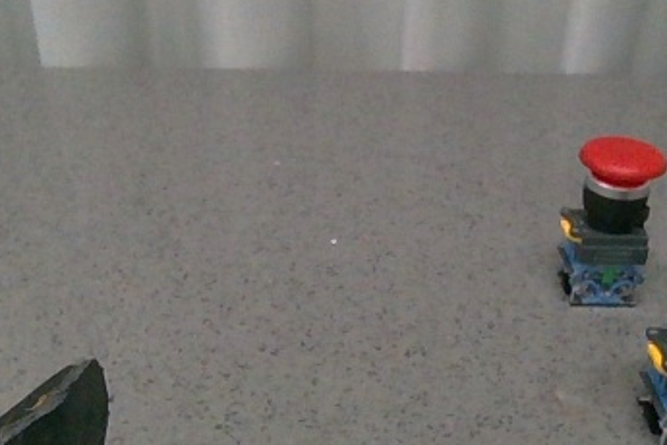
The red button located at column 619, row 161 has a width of 3.6 cm.
